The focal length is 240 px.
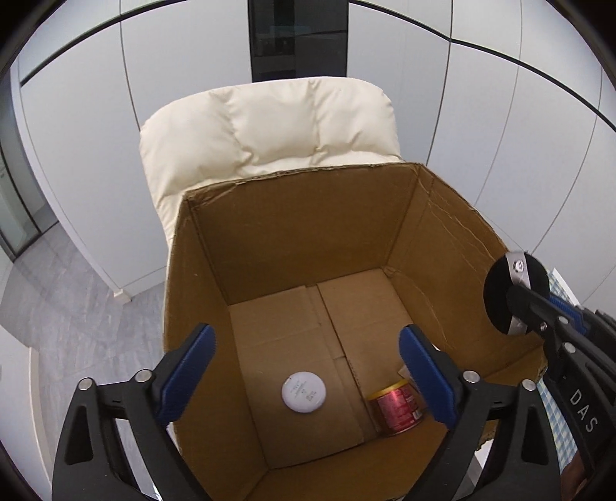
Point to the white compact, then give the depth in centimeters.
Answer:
(303, 392), 27.1 centimeters

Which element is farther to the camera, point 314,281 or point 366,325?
point 314,281

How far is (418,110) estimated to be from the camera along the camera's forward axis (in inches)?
38.64

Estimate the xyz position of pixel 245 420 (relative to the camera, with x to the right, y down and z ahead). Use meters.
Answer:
(-0.069, 0.179, 0.216)

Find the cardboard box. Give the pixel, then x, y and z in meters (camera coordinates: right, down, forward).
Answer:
[443, 231], at (0.177, -0.038, 0.268)

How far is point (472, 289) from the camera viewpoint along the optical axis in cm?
23.5

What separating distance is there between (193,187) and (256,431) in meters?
0.39

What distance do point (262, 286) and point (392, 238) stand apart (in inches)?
8.73

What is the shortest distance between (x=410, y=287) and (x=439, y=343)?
0.344ft

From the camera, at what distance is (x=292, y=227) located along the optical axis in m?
0.29

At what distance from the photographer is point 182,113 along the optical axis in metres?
0.31

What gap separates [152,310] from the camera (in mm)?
830

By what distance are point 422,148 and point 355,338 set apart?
53.71 inches

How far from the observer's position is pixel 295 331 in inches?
13.51

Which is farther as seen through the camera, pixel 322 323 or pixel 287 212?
pixel 322 323

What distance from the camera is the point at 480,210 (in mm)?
1118

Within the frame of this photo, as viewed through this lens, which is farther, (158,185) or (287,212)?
(158,185)

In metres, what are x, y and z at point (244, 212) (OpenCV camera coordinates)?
(-0.068, -0.052, 0.248)

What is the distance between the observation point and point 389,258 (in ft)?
1.32
